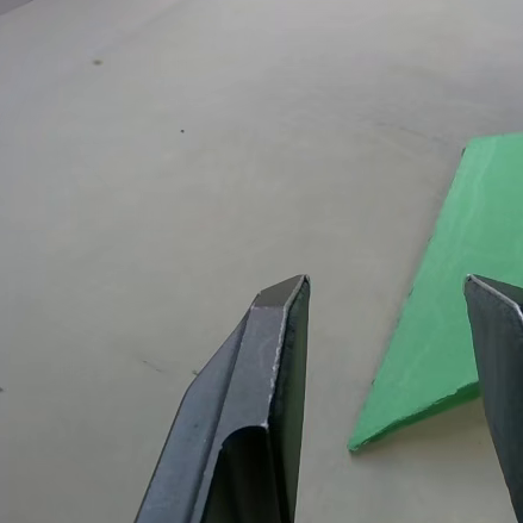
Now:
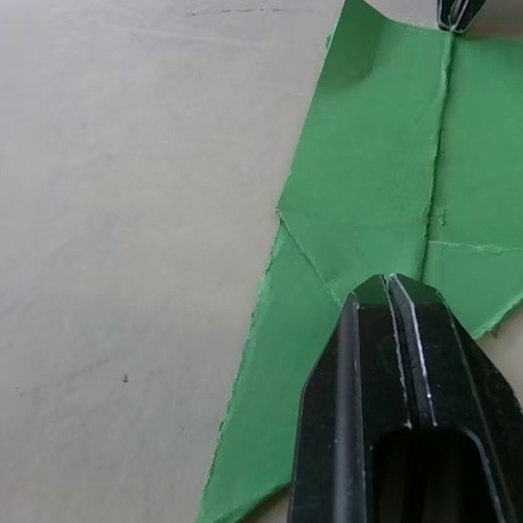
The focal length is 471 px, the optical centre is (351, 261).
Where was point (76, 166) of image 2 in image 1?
[291, 197]
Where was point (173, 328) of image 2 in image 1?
[339, 317]
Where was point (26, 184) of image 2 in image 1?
[258, 197]
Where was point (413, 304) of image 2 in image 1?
on the gripper
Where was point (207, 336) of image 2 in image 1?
[360, 329]
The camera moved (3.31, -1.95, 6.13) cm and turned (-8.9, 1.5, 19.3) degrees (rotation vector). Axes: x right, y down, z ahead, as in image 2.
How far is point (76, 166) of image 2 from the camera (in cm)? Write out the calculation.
Same point in image 1: (291, 197)
Lens distortion: small
Without the rotation = (291, 197) rotated by (8.9, -1.5, -19.3) degrees = (246, 148)
Shift in x = 246 − 76 = 170 px
Pixels from centre = 246 − 351 = -105 px
Depth = (focal length × move right − pixels from centre × move ahead) ÷ shift = (471 × 3.31 − (-105) × 6.13) ÷ 170 = (1559.01 − (-643.65)) ÷ 170 = 2202.66 ÷ 170 = 13.0 cm
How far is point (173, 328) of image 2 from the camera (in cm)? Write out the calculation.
Same point in image 1: (339, 317)
Lens distortion: small
Without the rotation = (339, 317) rotated by (8.9, -1.5, -19.3) degrees = (334, 248)
Shift in x = 334 − 173 = 161 px
Pixels from centre = 334 − 351 = -17 px
Depth = (focal length × move right − pixels from centre × move ahead) ÷ shift = (471 × 3.31 − (-17) × 6.13) ÷ 161 = (1559.01 − (-104.21)) ÷ 161 = 1663.22 ÷ 161 = 10.3 cm
